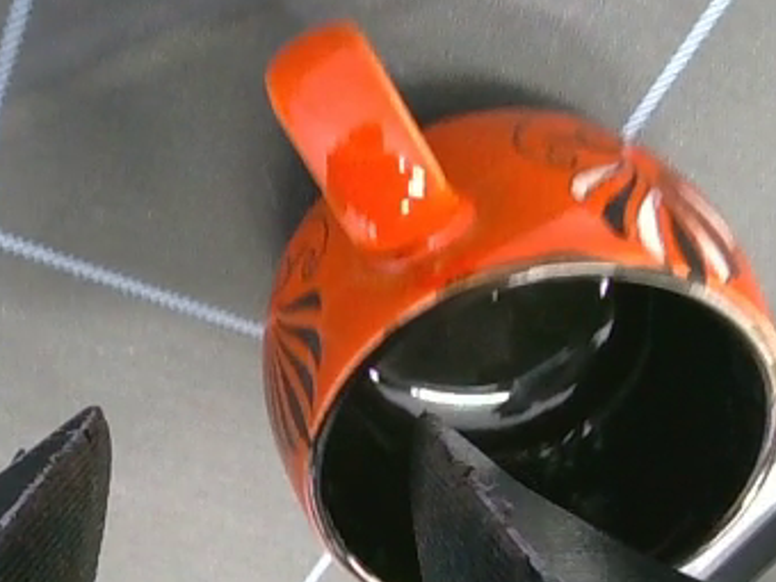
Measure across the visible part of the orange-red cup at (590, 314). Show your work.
True span: about 7.3 cm
Edges: (268, 314), (770, 314)
Span in pixels = 770 - 268 = 502 px
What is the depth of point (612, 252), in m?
0.12
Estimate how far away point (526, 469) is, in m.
0.17
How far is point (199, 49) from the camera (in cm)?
15.6
